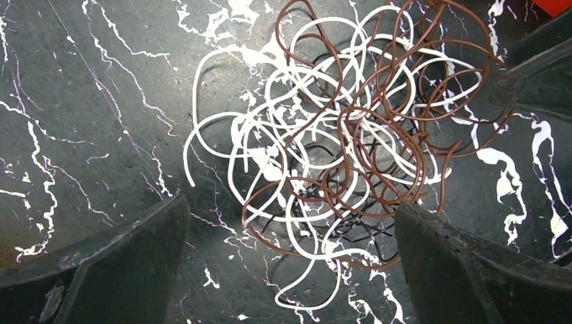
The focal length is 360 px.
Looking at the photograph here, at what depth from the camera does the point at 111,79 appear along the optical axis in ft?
0.696

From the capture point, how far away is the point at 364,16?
0.766ft

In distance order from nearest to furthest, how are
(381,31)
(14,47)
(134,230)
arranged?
(134,230)
(14,47)
(381,31)

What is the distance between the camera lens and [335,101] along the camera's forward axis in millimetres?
234

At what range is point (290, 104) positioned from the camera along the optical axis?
232 mm

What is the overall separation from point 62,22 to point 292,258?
0.648 feet

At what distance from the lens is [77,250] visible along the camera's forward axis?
92 mm

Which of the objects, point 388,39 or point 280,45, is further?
point 388,39

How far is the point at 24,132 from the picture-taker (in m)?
0.208

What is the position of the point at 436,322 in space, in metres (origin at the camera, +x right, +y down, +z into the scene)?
(0.044, 0.047, 0.104)

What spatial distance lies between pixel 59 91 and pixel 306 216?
16.0 cm

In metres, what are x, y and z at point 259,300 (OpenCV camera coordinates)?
(-0.018, 0.093, 0.243)

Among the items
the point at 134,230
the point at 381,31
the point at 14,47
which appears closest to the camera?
the point at 134,230

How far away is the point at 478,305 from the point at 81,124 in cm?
21.6

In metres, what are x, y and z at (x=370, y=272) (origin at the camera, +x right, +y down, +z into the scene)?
(0.060, 0.078, 0.255)

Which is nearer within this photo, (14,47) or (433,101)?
(14,47)

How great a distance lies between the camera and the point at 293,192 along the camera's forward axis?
231mm

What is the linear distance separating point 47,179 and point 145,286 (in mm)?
144

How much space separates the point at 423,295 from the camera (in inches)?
4.50

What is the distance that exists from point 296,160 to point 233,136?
0.142ft

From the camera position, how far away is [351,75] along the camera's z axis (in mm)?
236

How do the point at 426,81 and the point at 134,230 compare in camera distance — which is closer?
the point at 134,230

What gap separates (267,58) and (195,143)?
69 millimetres
